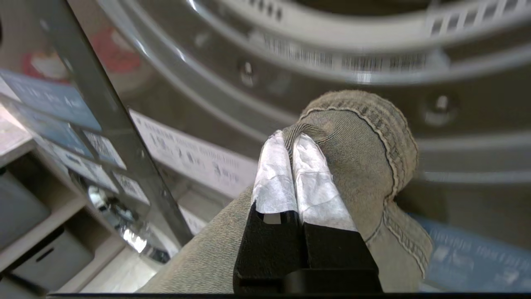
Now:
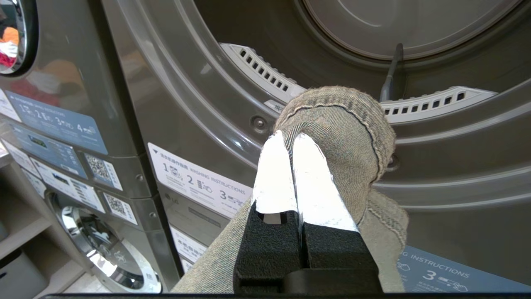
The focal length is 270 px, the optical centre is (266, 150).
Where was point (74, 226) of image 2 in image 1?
[102, 205]
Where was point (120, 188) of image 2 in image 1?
[124, 167]
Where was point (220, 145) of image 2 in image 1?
[203, 107]
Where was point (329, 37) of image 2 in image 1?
out of view
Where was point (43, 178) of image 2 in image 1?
[61, 159]
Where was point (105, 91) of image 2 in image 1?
[80, 55]
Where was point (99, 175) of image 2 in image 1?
[103, 153]
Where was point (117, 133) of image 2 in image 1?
[106, 105]
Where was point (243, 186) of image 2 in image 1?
[235, 158]
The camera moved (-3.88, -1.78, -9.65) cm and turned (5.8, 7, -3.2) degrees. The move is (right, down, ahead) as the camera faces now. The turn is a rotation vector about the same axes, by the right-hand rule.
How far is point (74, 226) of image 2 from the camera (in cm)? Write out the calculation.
Match in image 1: (102, 205)
Lens distortion: small
Without the rotation = (102, 205) rotated by (-5.8, -7, 3.2) degrees = (44, 229)
Shift in x = 44 − 74 = -30 px
Pixels from centre = 44 − 266 = -222 px
Depth = (focal length × move right − pixels from centre × move ahead) ÷ shift = (270 × (-3.88) − (-222) × (-9.65)) ÷ (-30) = (-1047.6 − 2142.3) ÷ (-30) = -3189.9 ÷ (-30) = 106.3 cm
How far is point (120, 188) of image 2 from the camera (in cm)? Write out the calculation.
Match in image 1: (124, 167)
Lens distortion: small
Without the rotation = (124, 167) rotated by (-5.8, -7, 3.2) degrees = (75, 187)
Shift in x = 75 − 120 = -45 px
Pixels from centre = 75 − 266 = -191 px
Depth = (focal length × move right − pixels from centre × move ahead) ÷ shift = (270 × (-3.88) − (-191) × (-9.65)) ÷ (-45) = (-1047.6 − 1843.15) ÷ (-45) = -2890.75 ÷ (-45) = 64.2 cm
